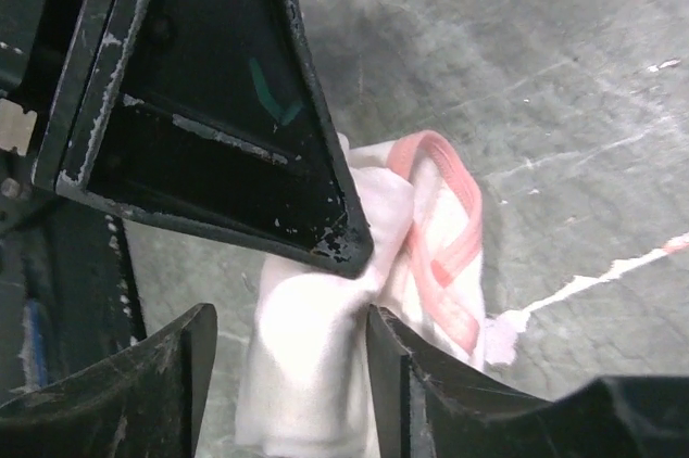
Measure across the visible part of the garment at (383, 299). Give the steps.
Actual span ≈ 6.9 cm
Endpoints: (261, 277), (484, 318)
Apparent span = √((484 - 261)² + (318 - 277)²) = 227 px
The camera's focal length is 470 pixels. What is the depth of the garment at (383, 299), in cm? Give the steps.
Depth = focal length · actual span / apparent span = 470 · 6.9 / 227 = 14.3 cm
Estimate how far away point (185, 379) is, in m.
0.12
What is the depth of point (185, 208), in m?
0.12
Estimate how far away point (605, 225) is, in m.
0.14
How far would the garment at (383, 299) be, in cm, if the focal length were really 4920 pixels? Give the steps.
Depth = focal length · actual span / apparent span = 4920 · 6.9 / 227 = 149.6 cm
